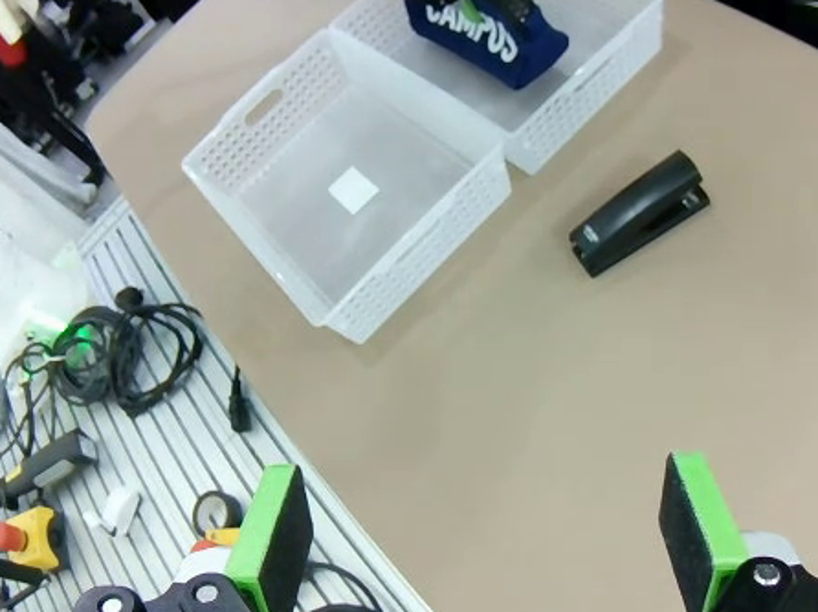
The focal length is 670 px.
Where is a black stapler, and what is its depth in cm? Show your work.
Position in the image: (664, 198)
Opposite edges: (578, 260), (700, 172)
Apparent size = √((700 − 578)² + (260 − 172)²) = 150 px
Real size ≈ 11.7 cm
Depth = focal length × real size ÷ apparent size = 670 × 11.7 ÷ 150 = 52.3 cm
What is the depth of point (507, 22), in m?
0.57
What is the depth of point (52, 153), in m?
2.42
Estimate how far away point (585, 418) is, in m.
0.48
